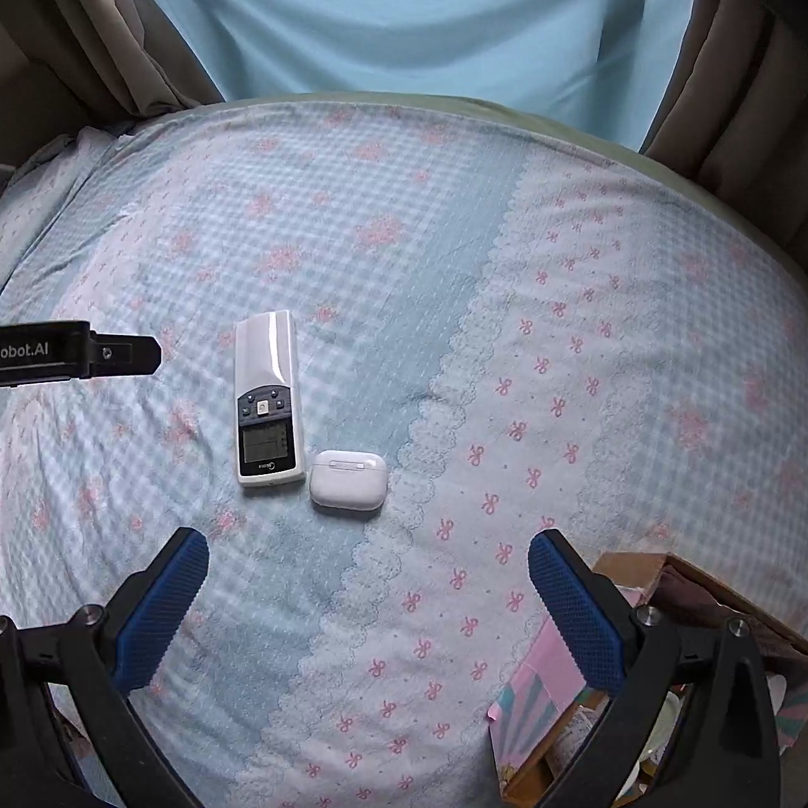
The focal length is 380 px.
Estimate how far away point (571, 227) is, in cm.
31.9
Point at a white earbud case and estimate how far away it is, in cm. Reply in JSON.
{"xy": [349, 481], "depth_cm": 27.7}
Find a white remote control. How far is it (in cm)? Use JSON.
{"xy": [266, 385], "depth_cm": 30.9}
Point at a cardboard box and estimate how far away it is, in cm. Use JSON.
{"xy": [532, 708], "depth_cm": 17.2}
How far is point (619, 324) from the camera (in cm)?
28.2
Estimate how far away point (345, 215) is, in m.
0.37
